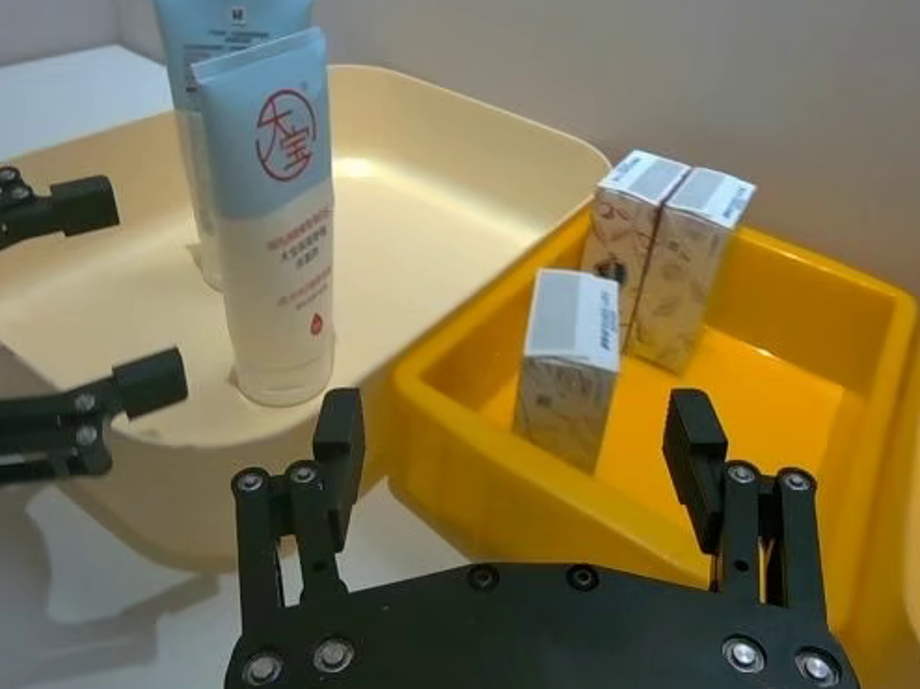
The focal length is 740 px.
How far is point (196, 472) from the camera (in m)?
0.25
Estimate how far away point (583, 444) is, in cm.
27.8
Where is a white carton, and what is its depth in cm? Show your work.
Position in the image: (570, 351)
Endpoints: (524, 362), (618, 376)
Apparent size = sqrt((618 - 524)**2 + (376 - 362)**2) = 95 px
True size ~ 3.3 cm
Distance from the camera = focal length * true size / apparent size = 740 * 3.3 / 95 = 25.7 cm
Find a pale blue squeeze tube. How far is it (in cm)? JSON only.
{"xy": [265, 94], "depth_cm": 28.7}
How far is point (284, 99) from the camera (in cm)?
29.7
